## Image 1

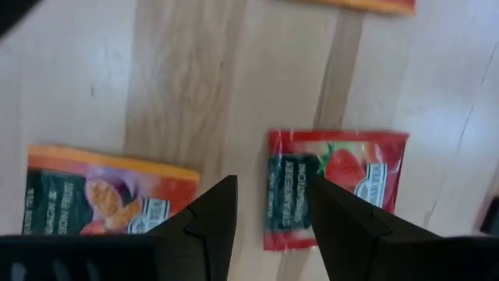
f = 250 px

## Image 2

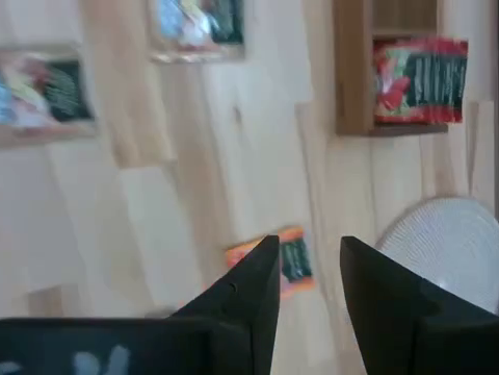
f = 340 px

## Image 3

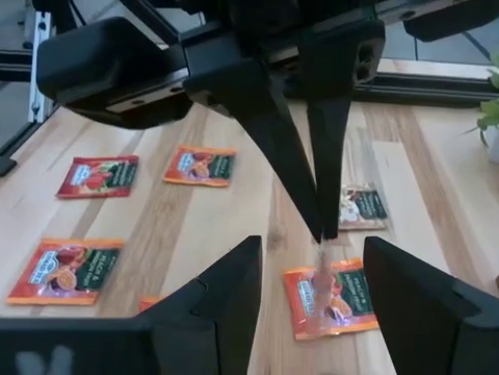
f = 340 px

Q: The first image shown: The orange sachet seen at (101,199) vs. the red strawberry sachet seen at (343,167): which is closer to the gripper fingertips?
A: The red strawberry sachet
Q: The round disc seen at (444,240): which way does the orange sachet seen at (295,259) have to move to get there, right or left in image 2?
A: Right
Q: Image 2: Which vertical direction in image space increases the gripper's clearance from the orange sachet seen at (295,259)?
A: Up
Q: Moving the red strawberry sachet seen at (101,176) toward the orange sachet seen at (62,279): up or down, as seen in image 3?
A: Down
